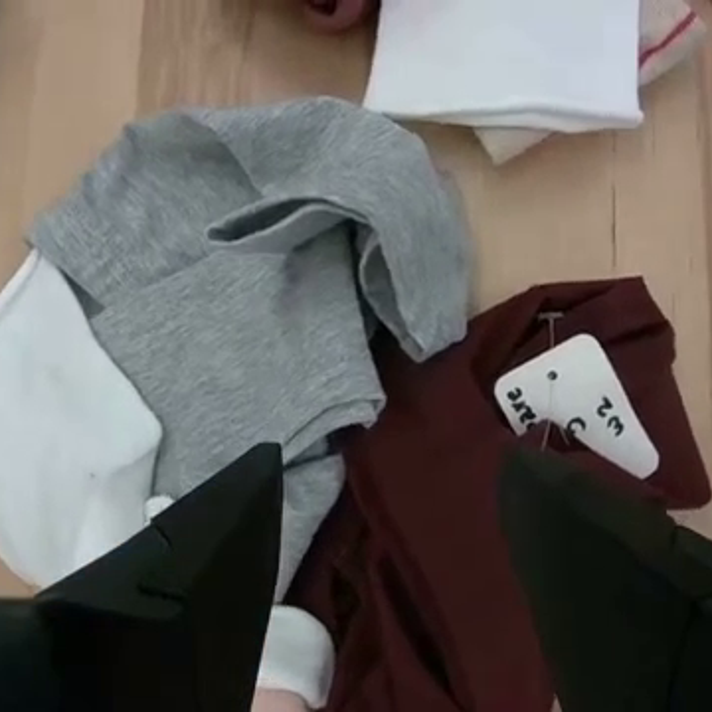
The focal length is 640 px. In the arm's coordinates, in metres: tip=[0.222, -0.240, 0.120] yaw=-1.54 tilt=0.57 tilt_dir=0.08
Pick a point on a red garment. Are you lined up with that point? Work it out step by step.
Red garment: pixel (408, 586)
Going straight down, the gripper lands at: (369, 486)
Offset right in the image ≈ 0.009 m
Offset up in the image ≈ -0.027 m
Image right, in the arm's axes = (cos(yaw), sin(yaw)) = (cos(-1.54), sin(-1.54)) = (0.031, -1.000)
Image up, in the arm's axes = (-sin(yaw), cos(yaw)) = (1.000, 0.031)
Move = offset right * image right + offset up * image up = 0.009 * (0.031, -1.000) + (-0.027) * (1.000, 0.031) = (-0.027, -0.010) m
Target = tip + move = (0.222, -0.240) + (-0.027, -0.010) = (0.195, -0.250) m
Distance to move = sqrt((-0.027)^2 + (-0.010)^2) = 0.029 m
Lined up (within 0.02 m)? 0.029 >= 0.02, so no
